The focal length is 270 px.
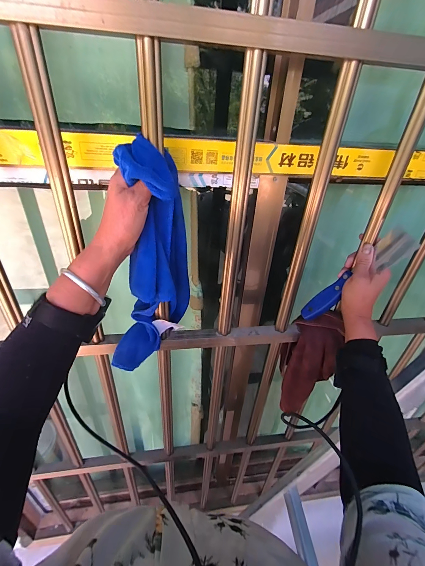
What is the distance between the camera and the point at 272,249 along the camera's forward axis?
1.637 ft

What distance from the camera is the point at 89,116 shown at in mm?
443

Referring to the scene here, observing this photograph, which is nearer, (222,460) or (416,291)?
(416,291)

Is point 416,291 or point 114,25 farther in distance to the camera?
point 416,291

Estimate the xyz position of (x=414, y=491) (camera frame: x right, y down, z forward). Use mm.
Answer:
(230, 238, 304)

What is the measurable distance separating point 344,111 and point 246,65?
0.440 feet

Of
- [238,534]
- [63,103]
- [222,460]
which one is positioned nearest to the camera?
[238,534]

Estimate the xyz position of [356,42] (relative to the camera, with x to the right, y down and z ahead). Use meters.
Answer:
(0.158, -0.266, 0.294)

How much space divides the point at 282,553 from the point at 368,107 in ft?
2.330

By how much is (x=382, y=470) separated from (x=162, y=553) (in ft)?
0.895

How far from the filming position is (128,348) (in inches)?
17.83

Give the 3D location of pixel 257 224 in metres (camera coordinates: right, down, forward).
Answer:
(0.080, -0.104, 0.472)

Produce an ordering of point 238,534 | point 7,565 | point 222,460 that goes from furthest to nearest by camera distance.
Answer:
point 222,460 > point 238,534 > point 7,565

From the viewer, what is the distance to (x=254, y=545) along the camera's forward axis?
279 millimetres

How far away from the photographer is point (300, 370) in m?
0.543

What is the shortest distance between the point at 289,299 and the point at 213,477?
3.005ft

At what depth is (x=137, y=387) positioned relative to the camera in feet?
2.794

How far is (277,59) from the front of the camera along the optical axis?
36.6cm

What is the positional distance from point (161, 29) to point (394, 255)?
51.1cm

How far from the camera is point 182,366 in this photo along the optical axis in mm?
855

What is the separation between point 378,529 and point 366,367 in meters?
0.181

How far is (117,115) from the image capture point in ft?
1.510
